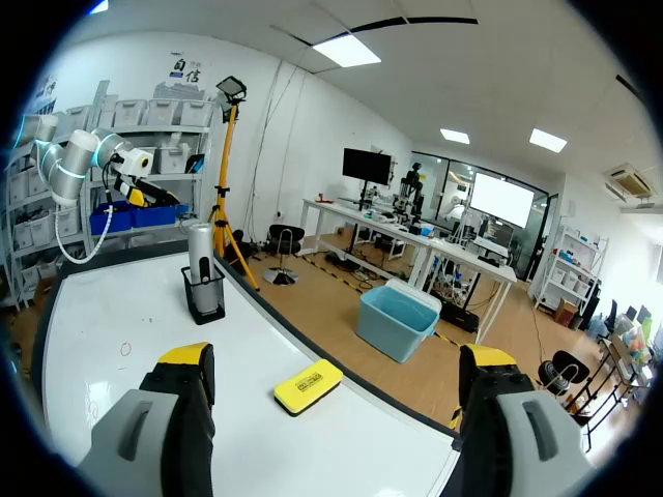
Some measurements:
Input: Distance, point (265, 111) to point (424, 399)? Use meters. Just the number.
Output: 3.25
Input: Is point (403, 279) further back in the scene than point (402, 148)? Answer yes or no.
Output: No.
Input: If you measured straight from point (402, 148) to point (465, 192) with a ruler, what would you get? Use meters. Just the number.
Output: 1.98
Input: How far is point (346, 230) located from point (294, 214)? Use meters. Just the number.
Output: 1.30
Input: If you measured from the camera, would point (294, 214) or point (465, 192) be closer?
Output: point (294, 214)
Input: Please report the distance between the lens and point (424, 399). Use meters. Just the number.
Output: 1.06
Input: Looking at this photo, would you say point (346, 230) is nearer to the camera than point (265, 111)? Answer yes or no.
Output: No.
